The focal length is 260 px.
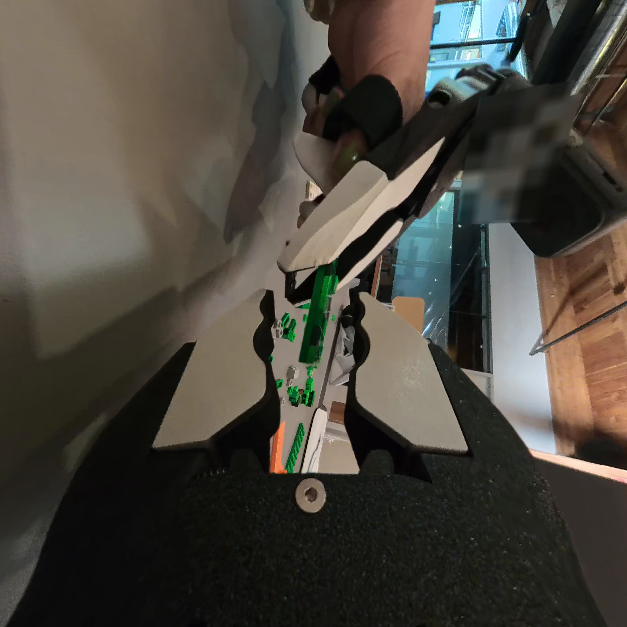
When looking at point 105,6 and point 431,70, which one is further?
point 431,70

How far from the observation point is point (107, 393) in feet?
0.268

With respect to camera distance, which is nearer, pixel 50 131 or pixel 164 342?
pixel 50 131

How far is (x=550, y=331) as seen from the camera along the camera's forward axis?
3.698m

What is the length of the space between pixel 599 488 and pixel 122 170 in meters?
0.780

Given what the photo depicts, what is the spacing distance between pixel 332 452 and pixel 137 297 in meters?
4.039

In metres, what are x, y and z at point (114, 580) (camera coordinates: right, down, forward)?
(-0.030, 0.040, 0.040)

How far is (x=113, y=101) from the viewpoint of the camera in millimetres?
71

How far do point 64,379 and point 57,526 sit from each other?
3.6 cm

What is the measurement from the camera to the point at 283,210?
188 millimetres

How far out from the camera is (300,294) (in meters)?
0.150

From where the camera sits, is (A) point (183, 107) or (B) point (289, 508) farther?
(A) point (183, 107)

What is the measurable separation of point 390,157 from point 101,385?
134mm

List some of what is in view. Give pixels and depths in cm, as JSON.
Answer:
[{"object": "plate", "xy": [313, 325], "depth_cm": 11.9}]

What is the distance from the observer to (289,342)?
9.63 inches

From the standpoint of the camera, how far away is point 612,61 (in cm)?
313.8

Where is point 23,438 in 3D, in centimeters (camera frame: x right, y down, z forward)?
(-6.9, 3.0, 6.3)

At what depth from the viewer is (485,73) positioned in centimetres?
13.1
